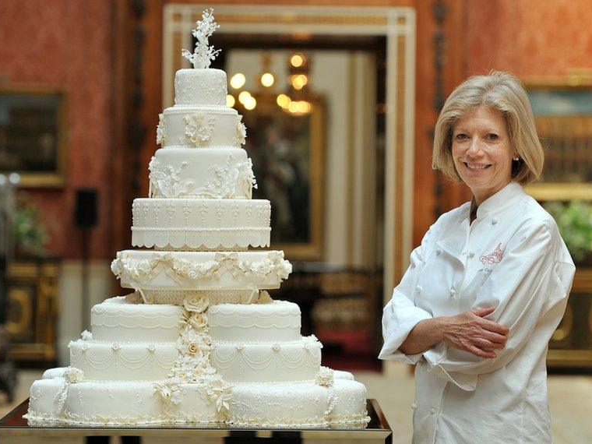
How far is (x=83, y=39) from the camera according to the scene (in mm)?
11892

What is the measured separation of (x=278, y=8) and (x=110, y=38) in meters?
2.19

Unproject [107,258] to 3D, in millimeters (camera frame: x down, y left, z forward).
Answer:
(414, 2159, 11664)

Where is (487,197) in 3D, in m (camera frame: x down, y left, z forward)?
(-0.09, -0.66, 3.50)

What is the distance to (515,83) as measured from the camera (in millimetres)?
3413

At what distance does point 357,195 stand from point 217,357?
1216cm

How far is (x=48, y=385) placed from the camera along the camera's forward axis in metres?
4.63

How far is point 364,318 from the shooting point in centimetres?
1580

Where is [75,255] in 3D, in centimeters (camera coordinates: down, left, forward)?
(39, 255, 1183)

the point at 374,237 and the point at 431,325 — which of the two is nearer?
the point at 431,325

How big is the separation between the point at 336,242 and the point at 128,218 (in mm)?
6299

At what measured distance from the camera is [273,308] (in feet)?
15.6

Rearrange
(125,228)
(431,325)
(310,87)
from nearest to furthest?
1. (431,325)
2. (125,228)
3. (310,87)

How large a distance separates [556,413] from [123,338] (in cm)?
538

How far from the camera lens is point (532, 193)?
11.8 metres

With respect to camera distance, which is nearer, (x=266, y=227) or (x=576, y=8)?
(x=266, y=227)

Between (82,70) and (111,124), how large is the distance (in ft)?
2.53

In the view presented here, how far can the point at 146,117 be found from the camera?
36.1 ft

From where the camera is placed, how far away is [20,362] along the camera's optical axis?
37.3ft

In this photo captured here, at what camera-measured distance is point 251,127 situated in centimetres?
1634

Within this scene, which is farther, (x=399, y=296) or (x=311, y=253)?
(x=311, y=253)

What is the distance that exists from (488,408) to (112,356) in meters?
1.98

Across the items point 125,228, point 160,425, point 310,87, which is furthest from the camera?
point 310,87
